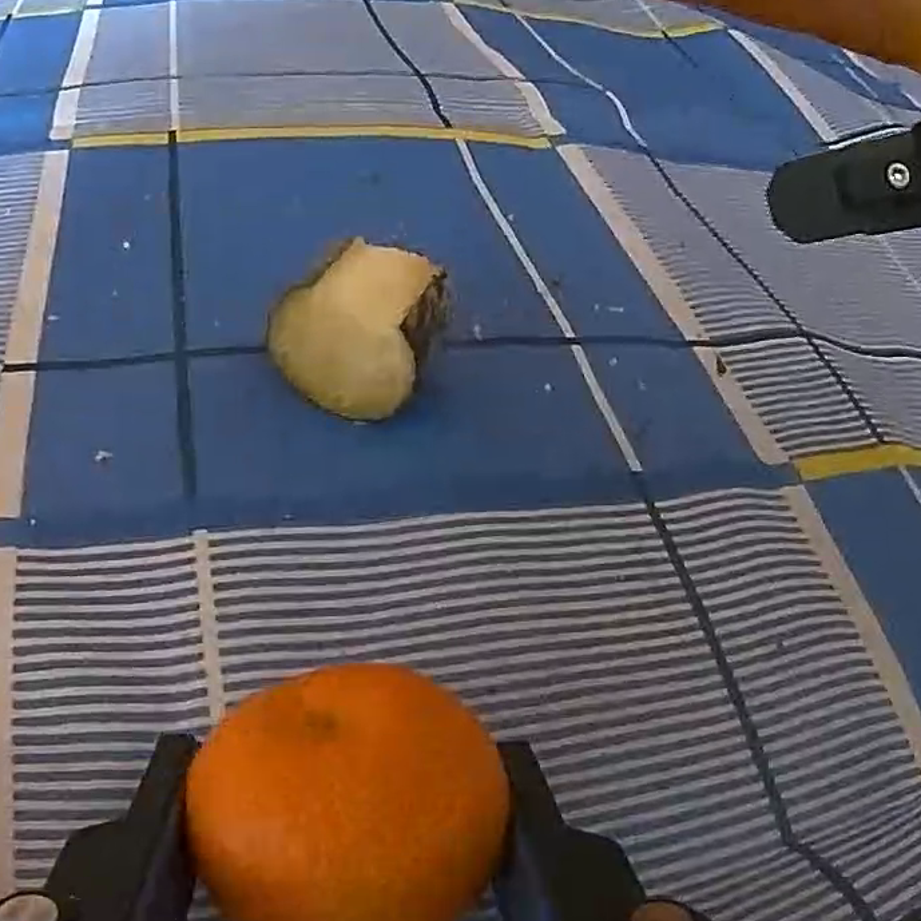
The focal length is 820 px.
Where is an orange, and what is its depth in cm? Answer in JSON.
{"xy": [345, 816], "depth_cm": 8.7}
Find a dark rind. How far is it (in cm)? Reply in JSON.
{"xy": [427, 316], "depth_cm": 16.1}
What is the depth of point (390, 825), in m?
0.09
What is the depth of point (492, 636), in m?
0.14
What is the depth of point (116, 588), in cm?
14.2
